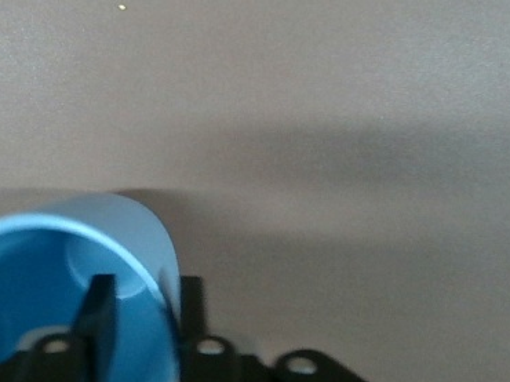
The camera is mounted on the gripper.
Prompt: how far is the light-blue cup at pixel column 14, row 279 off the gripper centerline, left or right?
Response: left by 5.3 cm

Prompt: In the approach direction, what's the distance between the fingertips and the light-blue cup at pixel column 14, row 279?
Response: 4.1 cm

